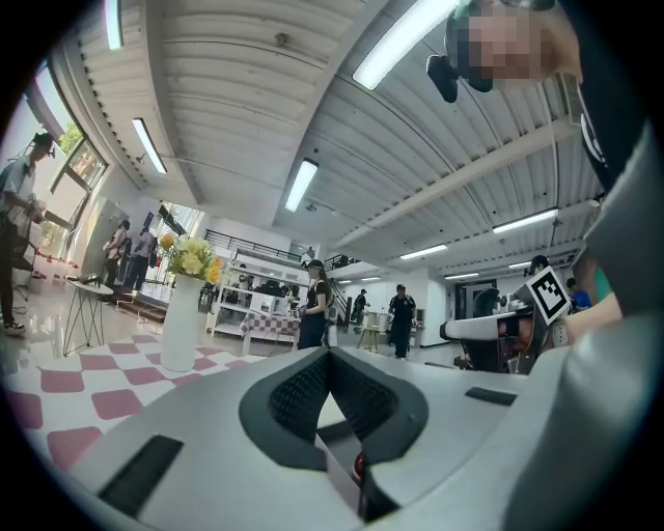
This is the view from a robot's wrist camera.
Is the spot at pixel (407, 271) less than 2.5 meters out from the lens? No
How far away from the viewer does the spot at pixel (259, 163) sit? Report lengths in m. Answer in a sentence. It's 2.11 meters away.
Need the farther of the spot at pixel (458, 316) and the spot at pixel (265, 299) from the camera. Tell me briefly. The spot at pixel (458, 316).
Find the distance between the spot at pixel (332, 212) and the spot at pixel (265, 299). Report lengths in m. Tell me briefly. Close to 1.92 meters.
Distance between the spot at pixel (407, 271) and the spot at pixel (277, 141) please
Report lengths in m. Tell me briefly. Close to 5.73 meters.
what depth is the spot at pixel (277, 141) at
Report lengths in m. Tell me briefly. 1.72 meters or so.
What distance separates the spot at pixel (211, 189) from the camera? Report lengths in m. Tell me briefly. Approximately 2.73 meters.
What depth would a depth sensor at the camera report for the spot at pixel (332, 212)? Report lengths in m. Answer in a sentence. I'd say 2.84 meters.
